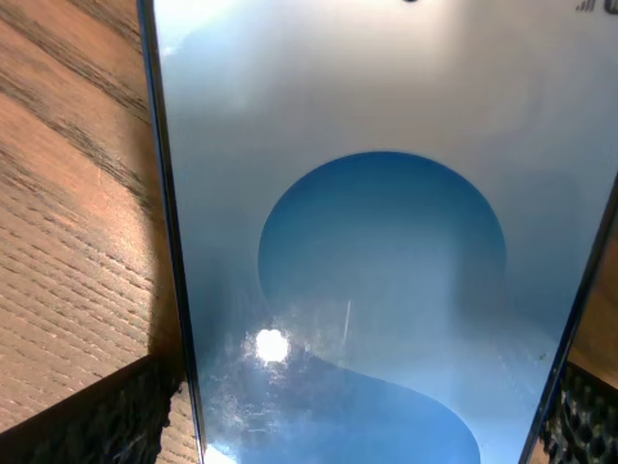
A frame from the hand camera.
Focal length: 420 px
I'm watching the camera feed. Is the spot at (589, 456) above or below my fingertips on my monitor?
below
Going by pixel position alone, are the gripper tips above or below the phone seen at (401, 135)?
below
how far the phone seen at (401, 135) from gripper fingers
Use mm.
around 57 millimeters
